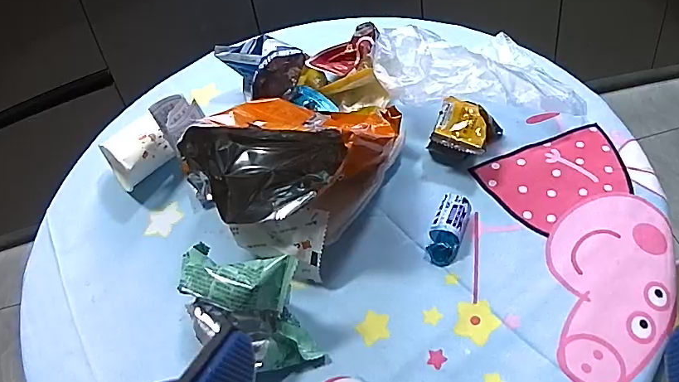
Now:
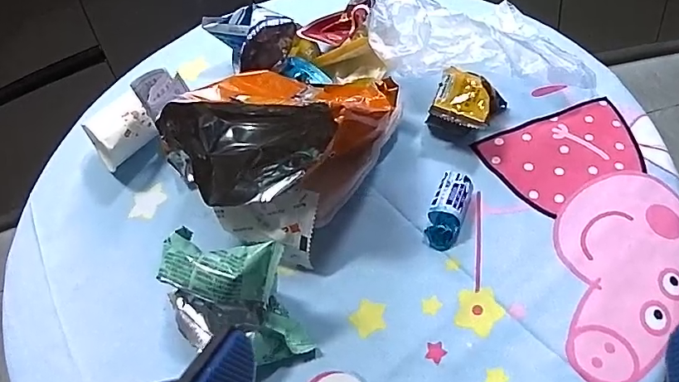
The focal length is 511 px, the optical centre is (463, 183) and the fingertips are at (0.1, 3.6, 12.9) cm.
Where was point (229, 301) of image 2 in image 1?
[245, 311]
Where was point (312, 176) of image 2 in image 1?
[323, 197]
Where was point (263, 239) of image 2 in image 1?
[276, 254]
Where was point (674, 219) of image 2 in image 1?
[660, 236]
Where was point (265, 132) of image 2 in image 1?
[277, 156]
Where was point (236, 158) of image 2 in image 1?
[250, 180]
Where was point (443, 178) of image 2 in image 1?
[443, 199]
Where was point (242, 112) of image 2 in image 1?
[256, 137]
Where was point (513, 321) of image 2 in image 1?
[508, 330]
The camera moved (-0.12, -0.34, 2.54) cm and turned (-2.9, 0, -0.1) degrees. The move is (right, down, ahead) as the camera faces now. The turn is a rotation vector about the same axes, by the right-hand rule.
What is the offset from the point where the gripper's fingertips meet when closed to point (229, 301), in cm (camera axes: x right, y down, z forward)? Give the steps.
Same point in image 1: (245, 311)
Lens distortion: too large to triangulate
Depth: about 25.4 cm
Right of the camera: about -12.8 cm
Down from the camera: about 6.5 cm
Offset = (right, down, depth) - fingertips = (-12.8, 6.5, 25.4) - (0.1, 3.6, 12.9) = (-12.9, 2.9, 12.5) cm
Would closing now pinch that exact spot? no
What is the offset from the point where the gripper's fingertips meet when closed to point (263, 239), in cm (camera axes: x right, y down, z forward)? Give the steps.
Same point in image 1: (276, 254)
Lens distortion: small
With the camera's turn undone = (276, 254) rotated by (2.9, 0, 0.1) degrees = (277, 227)
Shift in x = 277 - 263 = 14 px
Pixels from centre = 277 - 463 = -186 px
Depth = (focal length * move right - pixels from centre * move ahead) / shift = (511 * (-0.12) - (-186) * 2.54) / 14 = (-61.32 - (-472.44)) / 14 = 411.12 / 14 = 29.4 cm
Right of the camera: about -12.2 cm
Down from the camera: about 3.4 cm
Offset = (right, down, depth) - fingertips = (-12.2, 3.4, 29.4) - (0.1, 3.6, 12.9) = (-12.3, -0.2, 16.5) cm
Would closing now pinch that exact spot? no
